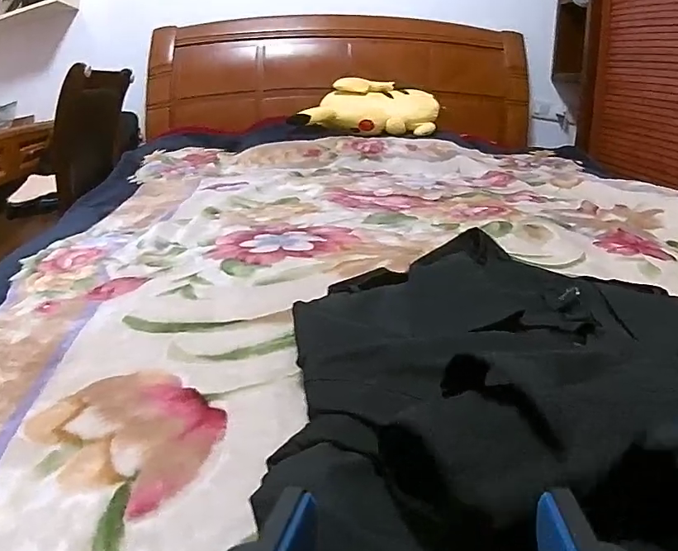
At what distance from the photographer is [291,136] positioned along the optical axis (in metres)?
1.608

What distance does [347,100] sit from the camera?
1.650 meters

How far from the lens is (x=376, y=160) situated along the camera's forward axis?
58.44 inches

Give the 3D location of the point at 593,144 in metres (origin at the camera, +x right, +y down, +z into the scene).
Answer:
(0.880, -0.508, 1.623)

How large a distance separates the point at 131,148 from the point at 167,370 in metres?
1.531

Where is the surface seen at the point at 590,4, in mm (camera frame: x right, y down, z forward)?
(827, -1026, 1480)

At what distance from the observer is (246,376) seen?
0.366 metres

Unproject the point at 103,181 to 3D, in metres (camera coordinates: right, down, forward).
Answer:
(-0.683, -0.292, 1.343)

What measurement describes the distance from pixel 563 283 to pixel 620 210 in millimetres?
574

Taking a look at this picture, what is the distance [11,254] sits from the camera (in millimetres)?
744

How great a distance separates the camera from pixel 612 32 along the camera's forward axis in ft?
4.749

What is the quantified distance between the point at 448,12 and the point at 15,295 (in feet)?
6.196

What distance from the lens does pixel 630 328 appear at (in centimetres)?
40.5

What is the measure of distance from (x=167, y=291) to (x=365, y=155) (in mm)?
1078

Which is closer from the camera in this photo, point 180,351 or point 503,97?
point 180,351

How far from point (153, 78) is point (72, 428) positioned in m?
1.758

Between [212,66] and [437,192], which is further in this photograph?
[212,66]

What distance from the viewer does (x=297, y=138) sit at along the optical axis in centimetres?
160.8

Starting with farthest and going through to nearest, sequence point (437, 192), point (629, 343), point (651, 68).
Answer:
point (651, 68), point (437, 192), point (629, 343)

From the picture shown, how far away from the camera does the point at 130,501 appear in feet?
0.810

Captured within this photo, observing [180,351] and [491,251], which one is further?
[491,251]

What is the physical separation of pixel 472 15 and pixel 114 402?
6.734ft

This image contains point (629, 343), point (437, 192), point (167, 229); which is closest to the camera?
point (629, 343)
